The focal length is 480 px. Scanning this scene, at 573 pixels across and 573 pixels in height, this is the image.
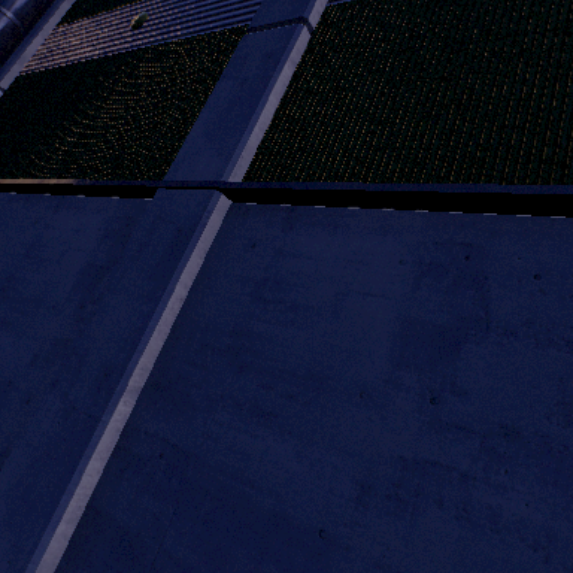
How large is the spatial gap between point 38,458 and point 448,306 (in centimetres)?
366

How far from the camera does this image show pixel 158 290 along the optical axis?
4.60m

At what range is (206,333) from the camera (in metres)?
4.34

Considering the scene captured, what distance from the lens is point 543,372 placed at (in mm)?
2797

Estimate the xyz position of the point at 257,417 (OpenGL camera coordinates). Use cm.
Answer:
(-20, -96, -371)

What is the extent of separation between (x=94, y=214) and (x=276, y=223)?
293 centimetres

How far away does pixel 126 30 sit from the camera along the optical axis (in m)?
8.74

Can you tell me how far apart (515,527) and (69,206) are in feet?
20.6

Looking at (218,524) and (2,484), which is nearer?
(218,524)

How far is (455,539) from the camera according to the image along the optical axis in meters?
2.71

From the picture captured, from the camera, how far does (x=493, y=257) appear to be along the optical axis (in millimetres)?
3256

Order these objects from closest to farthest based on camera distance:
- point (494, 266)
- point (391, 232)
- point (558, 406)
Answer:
1. point (558, 406)
2. point (494, 266)
3. point (391, 232)

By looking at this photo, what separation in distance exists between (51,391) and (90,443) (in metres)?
0.85

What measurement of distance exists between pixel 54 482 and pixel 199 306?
1.78 metres

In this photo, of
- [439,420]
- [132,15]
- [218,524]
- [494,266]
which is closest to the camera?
[439,420]

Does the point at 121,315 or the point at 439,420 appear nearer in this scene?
the point at 439,420

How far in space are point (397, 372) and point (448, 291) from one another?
2.20 feet

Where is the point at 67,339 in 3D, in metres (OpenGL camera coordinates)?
(-2.28, -0.53, -5.33)

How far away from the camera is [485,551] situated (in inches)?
103

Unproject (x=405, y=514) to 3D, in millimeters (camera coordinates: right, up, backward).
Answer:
(710, -1327, -2894)

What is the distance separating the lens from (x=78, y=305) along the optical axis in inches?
217

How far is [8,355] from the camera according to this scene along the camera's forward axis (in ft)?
18.9

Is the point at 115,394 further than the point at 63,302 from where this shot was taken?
No
